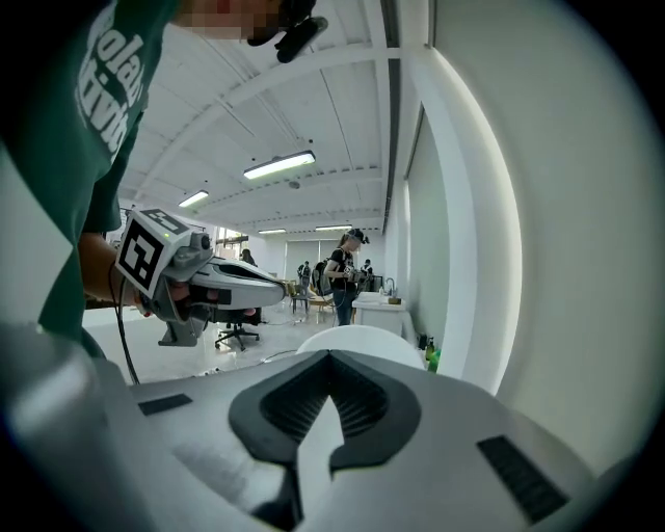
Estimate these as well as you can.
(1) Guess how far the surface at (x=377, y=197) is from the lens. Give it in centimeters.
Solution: I'd say 343.9 centimeters.
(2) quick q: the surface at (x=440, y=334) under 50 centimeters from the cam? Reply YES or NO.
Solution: NO.
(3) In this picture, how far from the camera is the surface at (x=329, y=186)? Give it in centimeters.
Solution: The surface at (x=329, y=186) sits about 300.5 centimeters away.
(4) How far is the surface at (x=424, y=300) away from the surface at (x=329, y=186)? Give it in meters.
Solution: My estimate is 2.742 meters.
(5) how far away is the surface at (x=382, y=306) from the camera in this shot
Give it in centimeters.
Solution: 137.8 centimeters, roughly.
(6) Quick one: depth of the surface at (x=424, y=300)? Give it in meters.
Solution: 1.364 meters, roughly.
